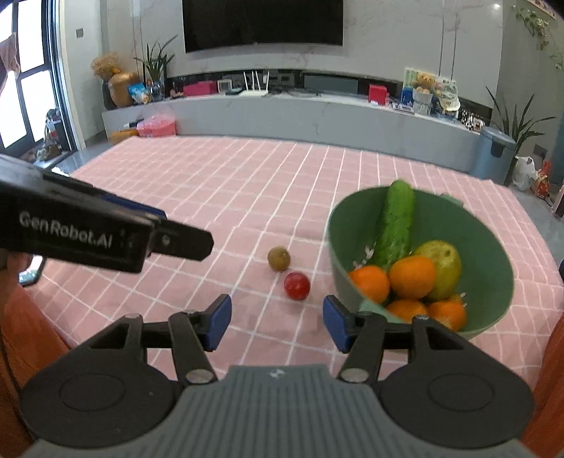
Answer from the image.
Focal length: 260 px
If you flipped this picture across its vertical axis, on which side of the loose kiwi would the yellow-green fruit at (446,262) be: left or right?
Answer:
left
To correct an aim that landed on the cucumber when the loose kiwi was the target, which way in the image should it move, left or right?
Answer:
left
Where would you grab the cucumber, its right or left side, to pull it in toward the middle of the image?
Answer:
left
